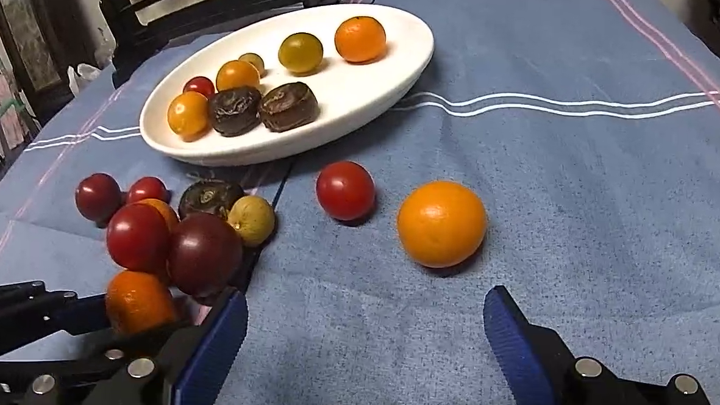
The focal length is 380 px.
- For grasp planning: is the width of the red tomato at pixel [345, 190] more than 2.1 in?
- No
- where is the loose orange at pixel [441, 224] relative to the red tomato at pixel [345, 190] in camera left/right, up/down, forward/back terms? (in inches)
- 1.6 in to the right / 0.5 in down / 1.5 in back
